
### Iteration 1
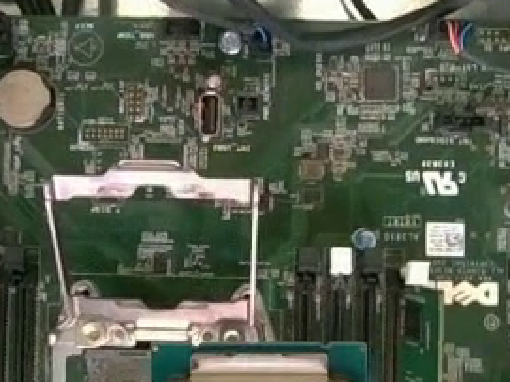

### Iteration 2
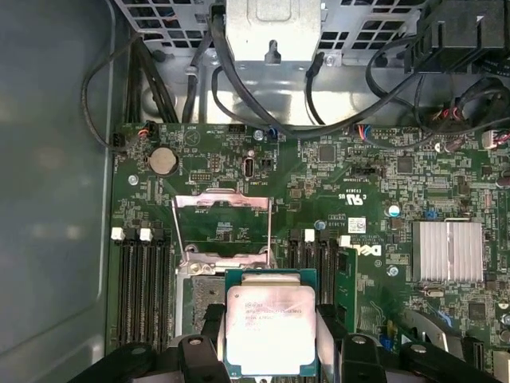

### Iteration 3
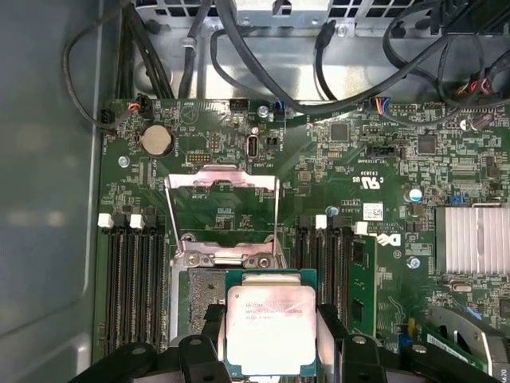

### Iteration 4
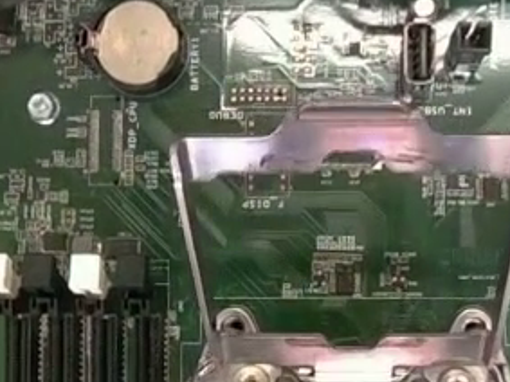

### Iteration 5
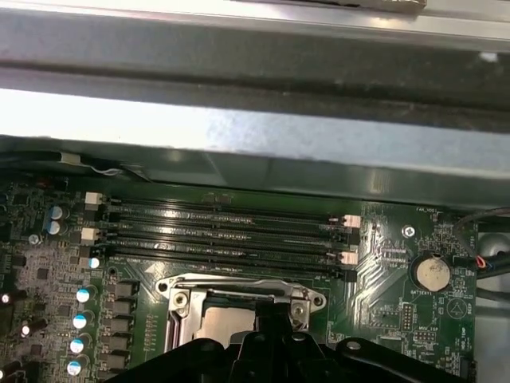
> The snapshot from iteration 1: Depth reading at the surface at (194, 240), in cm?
Along the camera's viewing axis, the surface at (194, 240) is 25.5cm out.
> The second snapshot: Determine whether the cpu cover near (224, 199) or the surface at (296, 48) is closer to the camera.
Of the cpu cover near (224, 199) and the surface at (296, 48), the shallower in depth is the surface at (296, 48).
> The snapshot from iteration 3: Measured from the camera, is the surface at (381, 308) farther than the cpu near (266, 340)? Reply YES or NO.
YES
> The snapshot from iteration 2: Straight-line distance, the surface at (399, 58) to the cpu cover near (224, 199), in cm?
The distance from the surface at (399, 58) to the cpu cover near (224, 199) is 18.1cm.
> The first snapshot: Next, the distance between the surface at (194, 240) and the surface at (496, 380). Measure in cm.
The surface at (194, 240) and the surface at (496, 380) sit about 11.1cm from each other.
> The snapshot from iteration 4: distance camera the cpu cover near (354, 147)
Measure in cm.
The cpu cover near (354, 147) appears at a camera distance of 16.8cm.
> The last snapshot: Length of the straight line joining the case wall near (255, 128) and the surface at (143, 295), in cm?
The surface at (143, 295) lies at a distance from the case wall near (255, 128) of about 17.3cm.
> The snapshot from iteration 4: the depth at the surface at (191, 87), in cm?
Relative to the camera, the surface at (191, 87) sits at a depth of 17.5cm.
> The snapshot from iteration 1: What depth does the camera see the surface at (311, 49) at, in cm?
In camera coordinates, the surface at (311, 49) has a depth of 24.5cm.
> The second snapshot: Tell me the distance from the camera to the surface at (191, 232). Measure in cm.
The surface at (191, 232) is at a depth of 23.6cm.
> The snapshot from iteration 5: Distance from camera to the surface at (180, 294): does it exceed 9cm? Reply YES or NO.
YES
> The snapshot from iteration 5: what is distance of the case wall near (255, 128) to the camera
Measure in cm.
The case wall near (255, 128) lies at roughly 4.6cm from the camera.
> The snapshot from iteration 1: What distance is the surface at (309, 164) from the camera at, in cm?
The distance from the camera to the surface at (309, 164) is 25.4cm.
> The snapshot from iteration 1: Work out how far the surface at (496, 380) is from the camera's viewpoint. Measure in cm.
From the lens, the surface at (496, 380) is about 25.6cm away.
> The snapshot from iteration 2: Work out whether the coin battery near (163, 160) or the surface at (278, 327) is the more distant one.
Looking at the coin battery near (163, 160) and the surface at (278, 327), the one further back is the coin battery near (163, 160).
